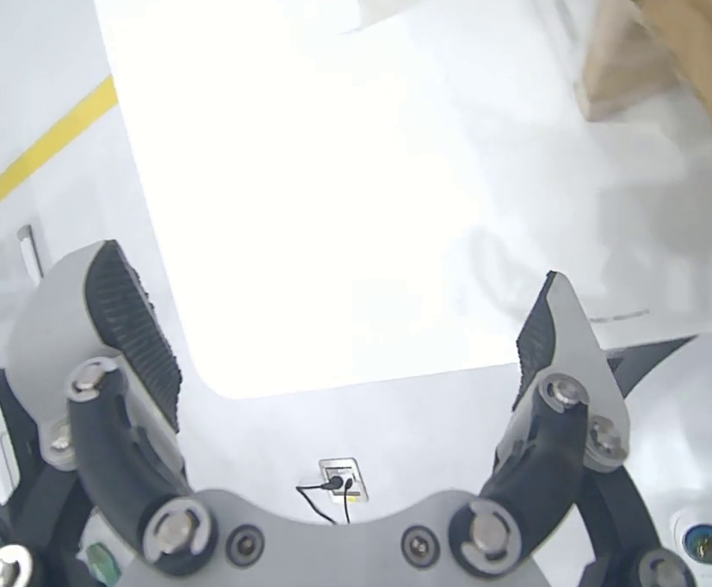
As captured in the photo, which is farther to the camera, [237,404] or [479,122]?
[237,404]

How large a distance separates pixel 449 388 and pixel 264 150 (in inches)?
28.87

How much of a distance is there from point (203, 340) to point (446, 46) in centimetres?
32.6

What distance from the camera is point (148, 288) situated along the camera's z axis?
1.27m

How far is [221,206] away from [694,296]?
0.34m

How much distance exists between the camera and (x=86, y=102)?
4.128ft

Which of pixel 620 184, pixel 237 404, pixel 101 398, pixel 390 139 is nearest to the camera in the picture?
pixel 101 398

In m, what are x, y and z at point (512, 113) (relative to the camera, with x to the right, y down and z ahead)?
(0.097, -0.111, 0.248)

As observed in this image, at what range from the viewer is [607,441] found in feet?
0.28

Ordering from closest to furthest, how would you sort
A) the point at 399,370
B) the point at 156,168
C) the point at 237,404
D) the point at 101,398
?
the point at 101,398 → the point at 399,370 → the point at 156,168 → the point at 237,404

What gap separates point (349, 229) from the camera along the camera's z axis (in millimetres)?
311

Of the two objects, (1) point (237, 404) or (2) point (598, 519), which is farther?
(1) point (237, 404)

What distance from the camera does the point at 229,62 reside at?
0.33 meters

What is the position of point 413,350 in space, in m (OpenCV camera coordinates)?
(0.042, 0.042, 0.309)

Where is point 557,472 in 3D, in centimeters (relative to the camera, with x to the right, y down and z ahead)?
(3.5, 3.1, 7.5)

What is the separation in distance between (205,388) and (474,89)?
3.936 ft

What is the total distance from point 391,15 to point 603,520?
0.30 m

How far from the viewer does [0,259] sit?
1.65 m

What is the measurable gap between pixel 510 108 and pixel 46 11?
1813 millimetres

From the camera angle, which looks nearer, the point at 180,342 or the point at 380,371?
the point at 380,371

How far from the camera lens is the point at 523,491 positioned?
72mm

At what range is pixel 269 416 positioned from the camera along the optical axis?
115.7 centimetres

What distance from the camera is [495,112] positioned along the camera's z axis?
252 millimetres
